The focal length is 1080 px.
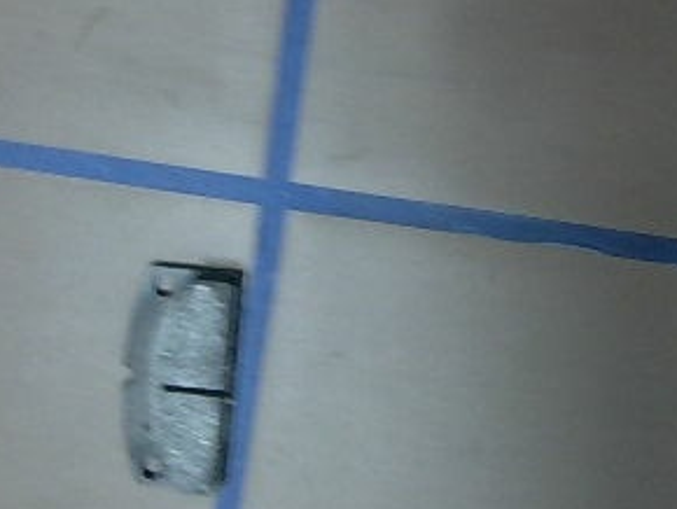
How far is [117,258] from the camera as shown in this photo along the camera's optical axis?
40.8 cm

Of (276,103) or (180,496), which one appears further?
(180,496)

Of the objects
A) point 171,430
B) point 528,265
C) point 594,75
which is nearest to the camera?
point 594,75

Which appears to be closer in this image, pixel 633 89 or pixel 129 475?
pixel 633 89

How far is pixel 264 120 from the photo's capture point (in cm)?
38.5

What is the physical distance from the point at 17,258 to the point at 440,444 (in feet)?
0.568

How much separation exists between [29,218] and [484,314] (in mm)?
170

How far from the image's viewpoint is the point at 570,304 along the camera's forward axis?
1.304 feet

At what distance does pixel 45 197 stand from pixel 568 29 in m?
0.198

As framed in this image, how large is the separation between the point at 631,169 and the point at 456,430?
0.121 meters

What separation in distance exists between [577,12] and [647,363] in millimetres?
135

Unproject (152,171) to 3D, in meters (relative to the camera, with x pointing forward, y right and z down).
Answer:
(0.396, -0.067, -0.030)

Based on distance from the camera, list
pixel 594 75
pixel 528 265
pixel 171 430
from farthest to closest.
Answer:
pixel 171 430 → pixel 528 265 → pixel 594 75

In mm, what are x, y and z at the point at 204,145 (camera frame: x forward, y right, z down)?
(391, -48, -39)

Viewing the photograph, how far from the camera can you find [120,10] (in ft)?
1.238

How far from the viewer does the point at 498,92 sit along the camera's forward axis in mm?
374

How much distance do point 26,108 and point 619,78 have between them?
0.690 ft

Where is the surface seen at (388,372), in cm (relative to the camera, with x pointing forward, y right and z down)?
(41.4, 1.9, 4.4)

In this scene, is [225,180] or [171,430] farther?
[171,430]

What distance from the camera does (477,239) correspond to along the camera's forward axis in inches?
15.47

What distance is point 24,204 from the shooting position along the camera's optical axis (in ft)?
1.328

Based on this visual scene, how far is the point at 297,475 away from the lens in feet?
1.417

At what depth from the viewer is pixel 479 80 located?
37.3 centimetres
